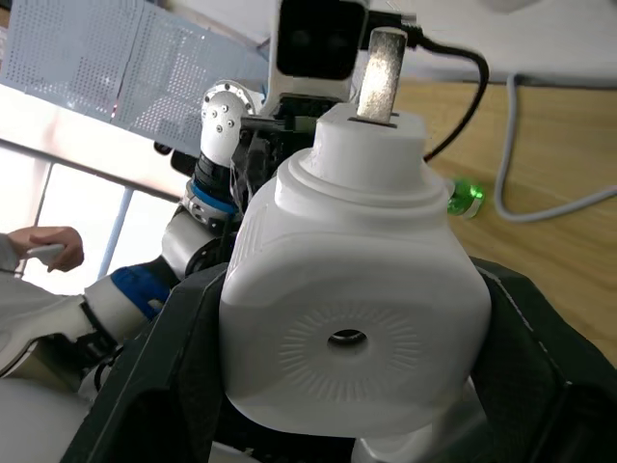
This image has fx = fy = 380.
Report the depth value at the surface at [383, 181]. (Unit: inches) around 2.8 inches
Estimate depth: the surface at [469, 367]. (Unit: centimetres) around 8.4 centimetres
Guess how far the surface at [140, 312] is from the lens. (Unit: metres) around 0.331 metres
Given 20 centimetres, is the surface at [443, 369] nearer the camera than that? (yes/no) yes
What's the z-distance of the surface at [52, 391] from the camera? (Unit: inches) around 10.5 inches
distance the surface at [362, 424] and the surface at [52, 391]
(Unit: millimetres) around 271 millimetres
